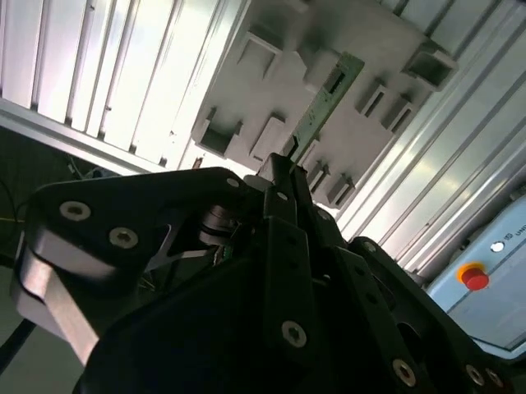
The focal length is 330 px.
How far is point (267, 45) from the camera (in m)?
0.298
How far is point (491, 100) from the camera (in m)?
0.360
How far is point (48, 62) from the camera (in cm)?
35.4
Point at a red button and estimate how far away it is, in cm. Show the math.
Location: (475, 279)
Endpoints: (466, 271), (483, 288)
Size in pixels = √((483 − 466)² + (288 − 271)²) = 24 px
Real size ≈ 2.9 cm
Distance = focal length × real size ÷ size in pixels = 330 × 2.9 ÷ 24 = 39.9 cm
